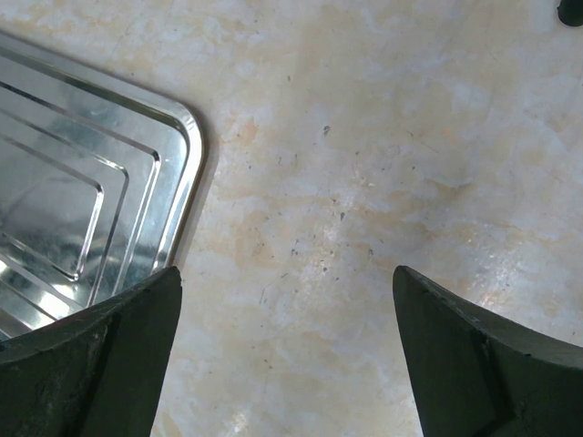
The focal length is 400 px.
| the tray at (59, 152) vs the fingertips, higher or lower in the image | higher |
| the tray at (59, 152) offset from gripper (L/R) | left 20.0 centimetres |
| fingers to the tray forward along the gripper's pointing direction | 18.1 centimetres |
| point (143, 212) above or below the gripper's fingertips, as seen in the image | above |
